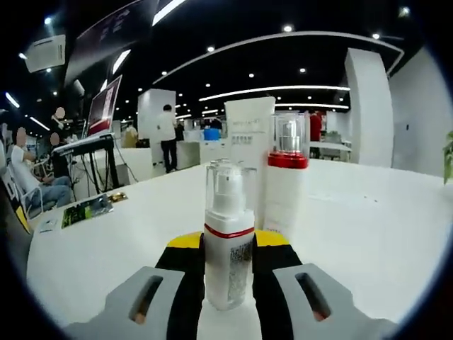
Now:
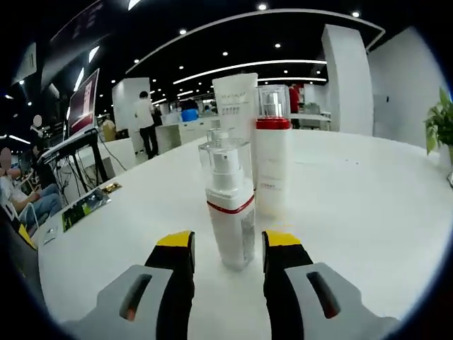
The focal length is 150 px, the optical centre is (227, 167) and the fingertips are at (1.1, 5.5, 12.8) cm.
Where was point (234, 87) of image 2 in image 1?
[248, 113]
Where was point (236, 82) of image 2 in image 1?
[251, 108]
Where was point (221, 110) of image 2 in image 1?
[231, 138]
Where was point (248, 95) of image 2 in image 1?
[263, 124]
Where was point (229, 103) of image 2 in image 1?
[241, 131]
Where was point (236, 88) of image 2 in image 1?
[250, 114]
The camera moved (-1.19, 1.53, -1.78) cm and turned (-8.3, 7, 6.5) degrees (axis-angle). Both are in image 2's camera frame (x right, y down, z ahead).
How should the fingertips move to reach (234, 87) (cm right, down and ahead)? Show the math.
Same point in image 1: (248, 113)
Lens distortion: small
Without the rotation = (248, 113) rotated by (8.3, -7, -6.5) degrees = (222, 86)
Shift in x = 222 − 234 = -12 px
Pixels from centre = 222 − 227 = -5 px
Depth = (focal length × move right − pixels from centre × move ahead) ÷ shift = (150 × (-1.19) − (-5) × (-1.78)) ÷ (-12) = (-178.5 − 8.9) ÷ (-12) = -187.4 ÷ (-12) = 15.6 cm
Right of the camera ≈ 0.8 cm
Down from the camera ≈ -9.3 cm
Offset = (right, down, depth) − fingertips = (0.8, -9.3, 15.6) − (1.1, 5.5, 12.8) = (-0.3, -14.8, 2.8) cm
Would closing now pinch that exact spot? no
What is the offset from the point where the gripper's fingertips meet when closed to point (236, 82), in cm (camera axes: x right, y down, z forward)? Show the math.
Same point in image 1: (251, 108)
Lens distortion: large, but it has little effect on this depth
Without the rotation = (251, 108) rotated by (8.3, -7, -6.5) degrees = (225, 80)
Shift in x = 225 − 236 = -11 px
Pixels from centre = 225 − 227 = -2 px
Depth = (focal length × move right − pixels from centre × move ahead) ÷ shift = (150 × (-1.19) − (-2) × (-1.78)) ÷ (-11) = (-178.5 − 3.56) ÷ (-11) = -182.06 ÷ (-11) = 16.6 cm
Right of the camera ≈ 1.1 cm
Down from the camera ≈ -10.7 cm
Offset = (right, down, depth) − fingertips = (1.1, -10.7, 16.6) − (1.1, 5.5, 12.8) = (0.0, -16.2, 3.8) cm
Would closing now pinch that exact spot? no
